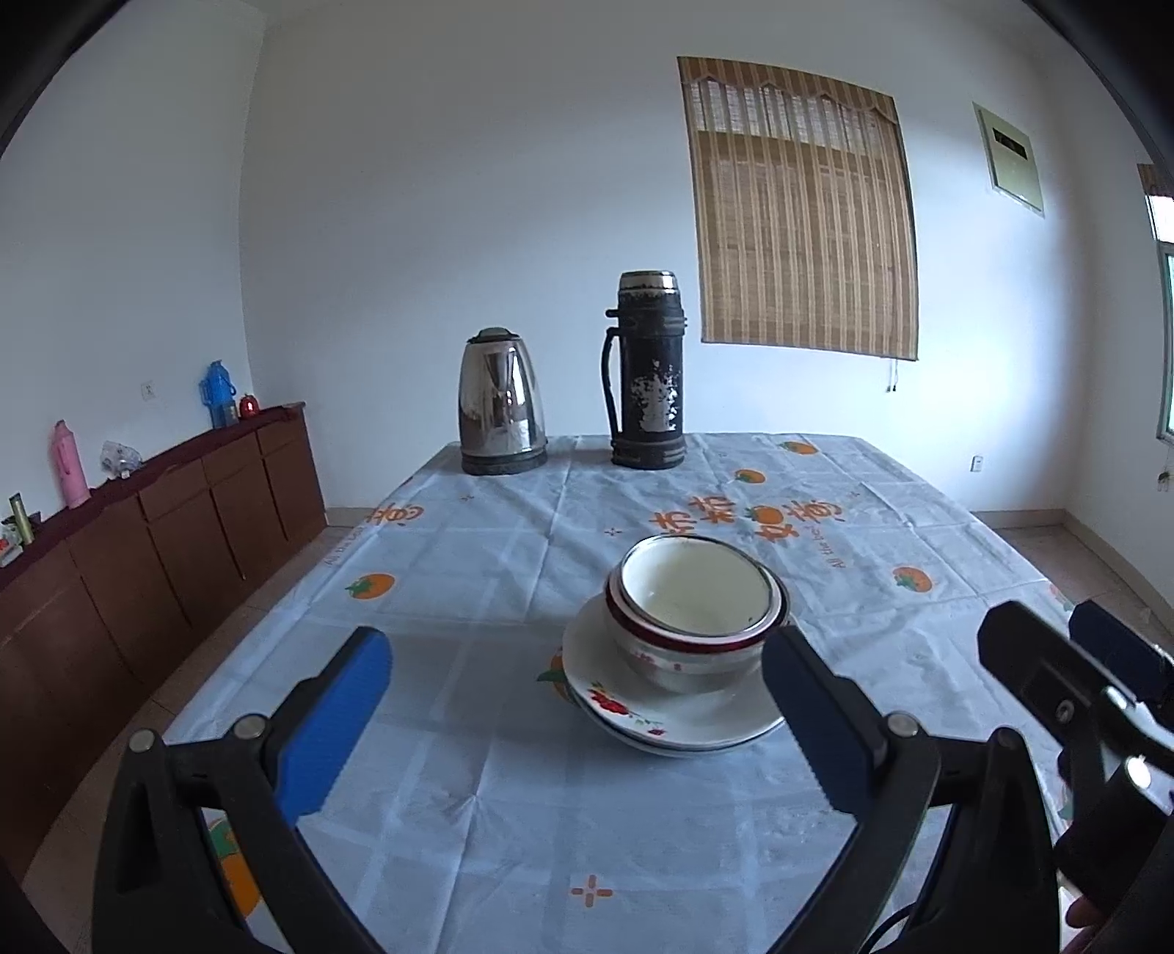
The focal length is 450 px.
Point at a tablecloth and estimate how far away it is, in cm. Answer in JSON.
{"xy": [478, 573], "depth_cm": 47.7}
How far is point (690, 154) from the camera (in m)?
1.516
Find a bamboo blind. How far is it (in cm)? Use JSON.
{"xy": [804, 210], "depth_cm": 155.4}
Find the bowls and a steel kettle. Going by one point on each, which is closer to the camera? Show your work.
Bowls: at (698, 610), depth ~ 31.1 cm
Steel kettle: at (503, 404), depth ~ 74.2 cm
Compare the depths: 31.1 < 74.2
Answer: bowls
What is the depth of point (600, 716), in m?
0.252
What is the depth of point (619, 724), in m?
0.234
